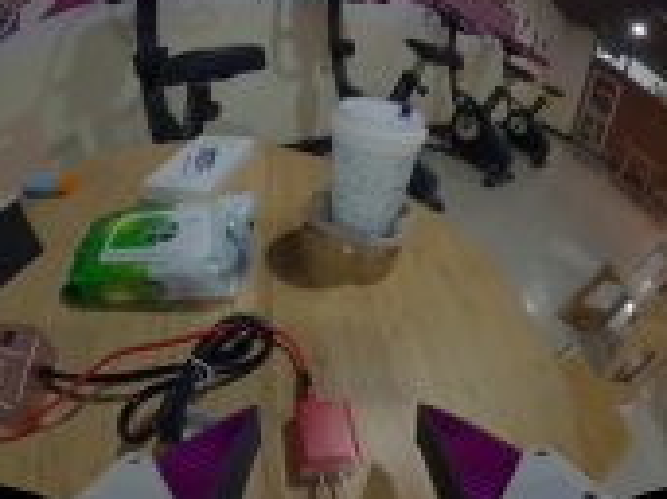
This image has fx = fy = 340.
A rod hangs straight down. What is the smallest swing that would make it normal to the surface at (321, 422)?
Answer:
4 degrees
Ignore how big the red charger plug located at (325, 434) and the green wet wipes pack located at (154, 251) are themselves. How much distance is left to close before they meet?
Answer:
11.7 centimeters
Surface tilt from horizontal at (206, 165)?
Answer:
1 degree
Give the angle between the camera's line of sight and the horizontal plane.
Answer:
38 degrees
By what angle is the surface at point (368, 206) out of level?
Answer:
87 degrees
